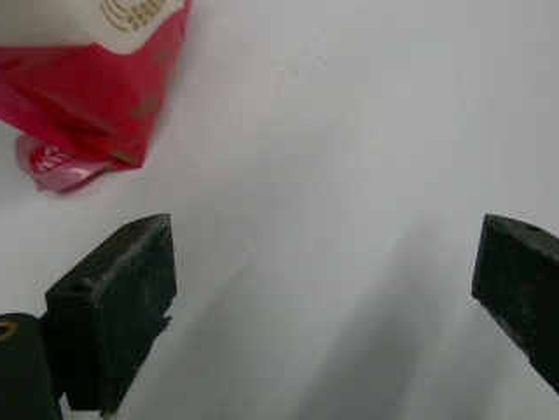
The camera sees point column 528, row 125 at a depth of 0.16 metres.
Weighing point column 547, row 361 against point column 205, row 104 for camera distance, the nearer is point column 547, row 361.
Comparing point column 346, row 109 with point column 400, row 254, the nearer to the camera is point column 400, row 254.
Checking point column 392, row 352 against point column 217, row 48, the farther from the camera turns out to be point column 217, row 48.
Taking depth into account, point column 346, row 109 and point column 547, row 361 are 0.12 metres apart.
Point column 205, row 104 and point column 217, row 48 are 0.04 metres apart.
